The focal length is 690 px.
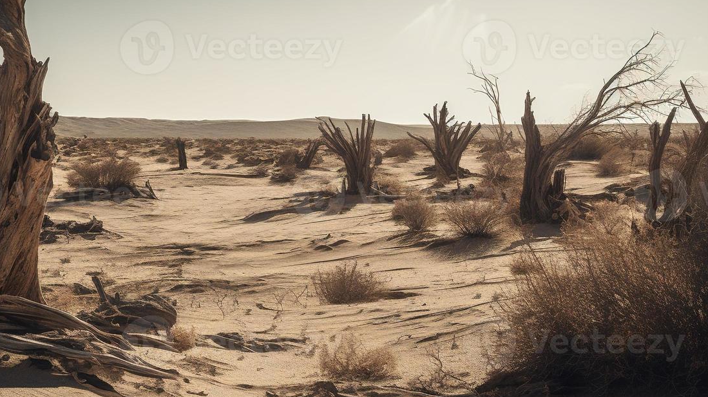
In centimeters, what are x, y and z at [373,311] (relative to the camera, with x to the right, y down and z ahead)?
(18, 113, 692)

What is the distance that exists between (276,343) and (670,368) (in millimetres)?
3243

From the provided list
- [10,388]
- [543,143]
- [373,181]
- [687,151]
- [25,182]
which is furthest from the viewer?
[373,181]

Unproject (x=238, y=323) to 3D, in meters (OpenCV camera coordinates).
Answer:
(-1.14, 1.23, 6.69)

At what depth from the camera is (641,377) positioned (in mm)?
4083

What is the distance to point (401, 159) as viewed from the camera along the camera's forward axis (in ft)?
91.5

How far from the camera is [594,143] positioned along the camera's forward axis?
23.0 metres

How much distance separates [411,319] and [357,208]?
814cm

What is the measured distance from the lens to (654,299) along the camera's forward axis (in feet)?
13.4

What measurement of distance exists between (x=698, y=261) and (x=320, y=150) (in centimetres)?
2848

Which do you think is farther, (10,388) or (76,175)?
(76,175)

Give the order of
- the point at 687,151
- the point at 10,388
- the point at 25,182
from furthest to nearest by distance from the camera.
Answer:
the point at 687,151, the point at 25,182, the point at 10,388

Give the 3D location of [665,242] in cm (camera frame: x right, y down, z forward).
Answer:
(189, 27, 446)

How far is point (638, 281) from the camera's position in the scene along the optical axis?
4252 mm

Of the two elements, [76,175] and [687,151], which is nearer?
[687,151]

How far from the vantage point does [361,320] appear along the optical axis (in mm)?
6670

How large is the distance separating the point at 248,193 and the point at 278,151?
1467 centimetres

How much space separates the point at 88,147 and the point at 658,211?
105 ft

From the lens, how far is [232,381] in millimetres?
5026

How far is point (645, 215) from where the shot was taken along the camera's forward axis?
865 cm

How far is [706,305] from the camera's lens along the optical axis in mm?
3967

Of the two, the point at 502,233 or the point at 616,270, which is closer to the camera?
the point at 616,270

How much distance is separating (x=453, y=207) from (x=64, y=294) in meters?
6.29
